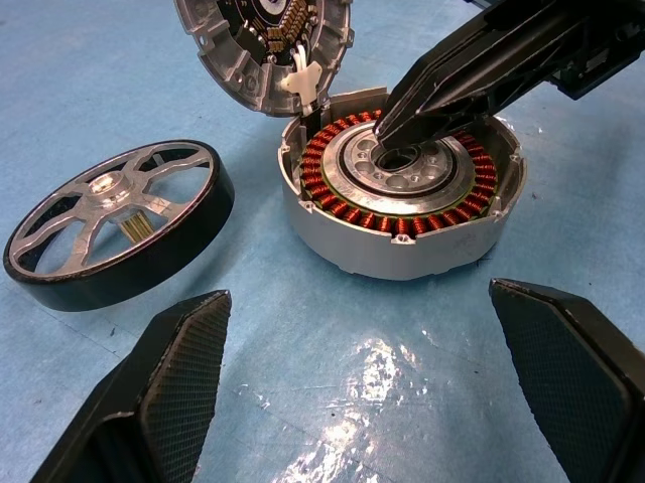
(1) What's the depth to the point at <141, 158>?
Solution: ~17 cm
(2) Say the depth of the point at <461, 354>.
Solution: ~14 cm
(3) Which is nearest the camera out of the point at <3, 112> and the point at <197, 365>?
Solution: the point at <197, 365>
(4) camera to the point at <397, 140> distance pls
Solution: ~15 cm
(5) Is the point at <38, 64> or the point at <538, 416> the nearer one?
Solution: the point at <538, 416>
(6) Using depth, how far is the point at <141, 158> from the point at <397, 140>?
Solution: ~11 cm
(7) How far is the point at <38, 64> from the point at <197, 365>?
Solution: ~29 cm
